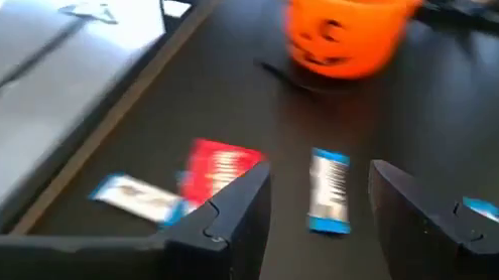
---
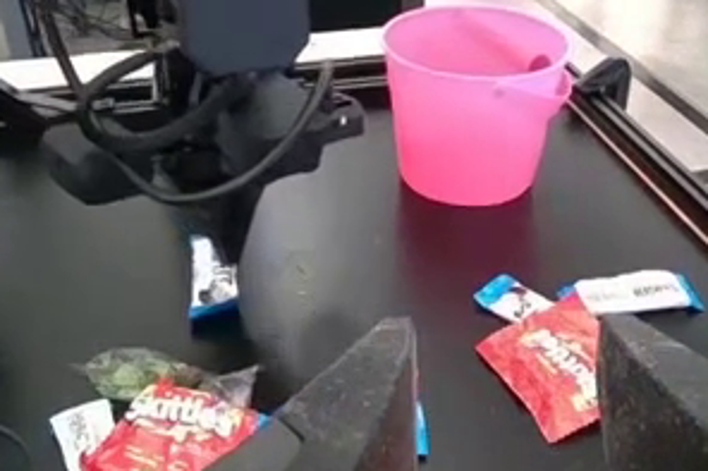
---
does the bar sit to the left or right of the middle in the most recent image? left
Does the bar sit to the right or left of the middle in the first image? right
